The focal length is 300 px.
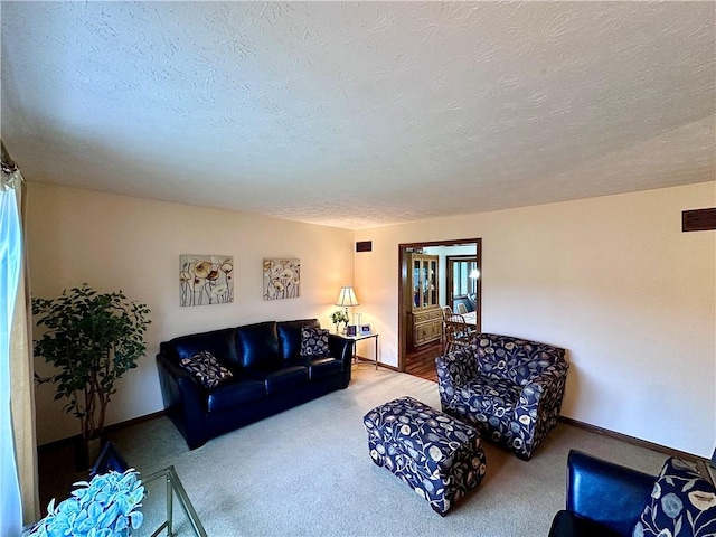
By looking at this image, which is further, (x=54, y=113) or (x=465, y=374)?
(x=465, y=374)

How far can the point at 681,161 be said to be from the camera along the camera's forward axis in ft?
6.77

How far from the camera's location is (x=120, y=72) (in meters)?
1.13

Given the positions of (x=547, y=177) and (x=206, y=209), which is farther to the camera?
(x=206, y=209)

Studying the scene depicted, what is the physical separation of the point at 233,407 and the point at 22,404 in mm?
1628

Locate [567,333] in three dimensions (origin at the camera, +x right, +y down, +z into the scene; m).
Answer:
(2.28, 0.71, 3.21)

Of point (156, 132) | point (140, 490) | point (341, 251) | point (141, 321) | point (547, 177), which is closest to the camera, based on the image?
point (140, 490)

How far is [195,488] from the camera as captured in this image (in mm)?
2176

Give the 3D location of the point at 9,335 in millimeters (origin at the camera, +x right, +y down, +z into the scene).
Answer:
(-1644, 314, 1395)

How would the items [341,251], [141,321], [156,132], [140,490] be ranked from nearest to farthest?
[140,490]
[156,132]
[141,321]
[341,251]

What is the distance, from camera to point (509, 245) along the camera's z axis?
3660 millimetres

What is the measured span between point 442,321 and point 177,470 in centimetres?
572

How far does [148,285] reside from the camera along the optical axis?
3.19 m

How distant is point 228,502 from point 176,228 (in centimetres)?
273

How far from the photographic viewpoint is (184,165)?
84.7 inches

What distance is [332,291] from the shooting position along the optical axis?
5.10 meters

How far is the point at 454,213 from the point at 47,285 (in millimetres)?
4370

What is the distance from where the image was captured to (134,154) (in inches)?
77.0

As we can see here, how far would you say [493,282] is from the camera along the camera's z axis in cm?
379

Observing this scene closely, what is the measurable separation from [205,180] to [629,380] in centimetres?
435

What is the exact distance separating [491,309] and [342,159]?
2.83 meters

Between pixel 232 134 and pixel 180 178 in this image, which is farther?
pixel 180 178

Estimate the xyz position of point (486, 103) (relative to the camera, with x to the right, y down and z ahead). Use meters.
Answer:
(0.59, -0.76, 1.37)
